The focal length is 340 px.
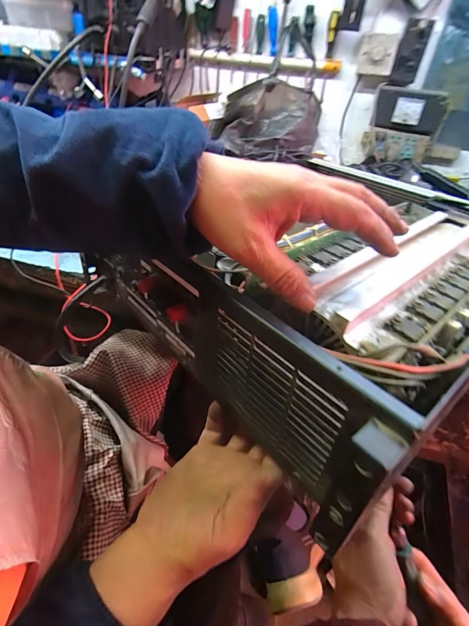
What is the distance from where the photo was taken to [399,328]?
10.65 inches

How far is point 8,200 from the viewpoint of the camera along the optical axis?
260 millimetres

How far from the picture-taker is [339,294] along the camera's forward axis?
0.296 metres

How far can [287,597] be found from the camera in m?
0.521

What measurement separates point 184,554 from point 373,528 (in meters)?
0.182

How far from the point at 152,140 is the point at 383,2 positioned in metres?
1.023

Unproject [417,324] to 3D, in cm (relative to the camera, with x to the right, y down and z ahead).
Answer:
(15.2, 1.0, 28.3)

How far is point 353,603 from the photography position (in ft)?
0.986

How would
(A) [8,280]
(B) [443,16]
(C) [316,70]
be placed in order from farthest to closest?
(C) [316,70]
(B) [443,16]
(A) [8,280]

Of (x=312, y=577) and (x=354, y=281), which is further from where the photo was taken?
(x=312, y=577)

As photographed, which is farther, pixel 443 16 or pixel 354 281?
pixel 443 16

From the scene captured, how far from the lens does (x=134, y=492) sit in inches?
17.08

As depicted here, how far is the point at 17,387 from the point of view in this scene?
0.323 m

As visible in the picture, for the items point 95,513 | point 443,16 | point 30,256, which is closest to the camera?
point 95,513

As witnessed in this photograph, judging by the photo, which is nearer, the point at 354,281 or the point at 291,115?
the point at 354,281

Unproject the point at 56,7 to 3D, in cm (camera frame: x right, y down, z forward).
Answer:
(-44.5, -76.2, 85.2)

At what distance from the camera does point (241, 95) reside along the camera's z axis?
0.979 metres

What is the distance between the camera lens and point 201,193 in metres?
0.234

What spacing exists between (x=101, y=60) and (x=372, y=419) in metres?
1.100

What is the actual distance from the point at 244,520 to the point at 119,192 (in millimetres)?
253

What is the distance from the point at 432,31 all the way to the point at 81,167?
1046 millimetres

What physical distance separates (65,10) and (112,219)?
976mm

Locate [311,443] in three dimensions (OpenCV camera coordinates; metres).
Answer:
(0.057, 0.097, 0.253)
